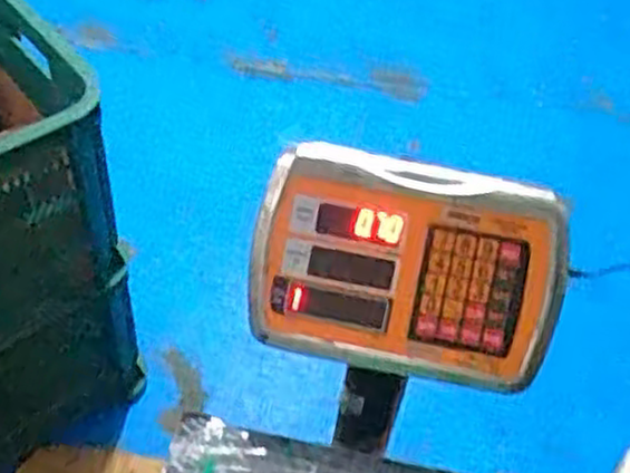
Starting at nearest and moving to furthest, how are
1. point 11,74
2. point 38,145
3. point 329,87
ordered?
point 38,145, point 11,74, point 329,87

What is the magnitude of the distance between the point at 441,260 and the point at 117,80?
1386 mm

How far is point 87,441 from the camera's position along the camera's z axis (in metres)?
1.212

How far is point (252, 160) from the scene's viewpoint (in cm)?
188.3

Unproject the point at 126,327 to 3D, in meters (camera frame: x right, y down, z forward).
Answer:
(-0.263, 0.127, 1.168)

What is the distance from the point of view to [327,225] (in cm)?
66.1

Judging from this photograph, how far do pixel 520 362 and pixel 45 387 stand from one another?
69.5 centimetres

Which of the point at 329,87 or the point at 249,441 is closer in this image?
the point at 249,441

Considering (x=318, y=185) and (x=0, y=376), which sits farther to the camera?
(x=0, y=376)

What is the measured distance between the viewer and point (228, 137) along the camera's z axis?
1.879 m

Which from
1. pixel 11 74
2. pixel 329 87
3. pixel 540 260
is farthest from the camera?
pixel 329 87

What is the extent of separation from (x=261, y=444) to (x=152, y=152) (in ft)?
4.265

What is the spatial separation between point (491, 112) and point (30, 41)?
1.245 m

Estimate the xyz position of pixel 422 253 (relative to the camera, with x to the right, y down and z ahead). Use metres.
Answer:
(0.085, 0.014, 0.663)

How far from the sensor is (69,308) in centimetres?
103.5

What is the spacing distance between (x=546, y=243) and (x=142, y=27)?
1.409 m

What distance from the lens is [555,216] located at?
0.656 m

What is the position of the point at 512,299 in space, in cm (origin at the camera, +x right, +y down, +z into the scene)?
(15.4, 4.9, 65.5)

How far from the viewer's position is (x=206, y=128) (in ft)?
6.132

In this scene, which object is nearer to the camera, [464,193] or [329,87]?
[464,193]

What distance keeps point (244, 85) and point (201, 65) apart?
4.12 inches

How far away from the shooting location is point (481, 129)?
75.69 inches

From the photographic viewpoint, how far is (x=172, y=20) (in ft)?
6.047
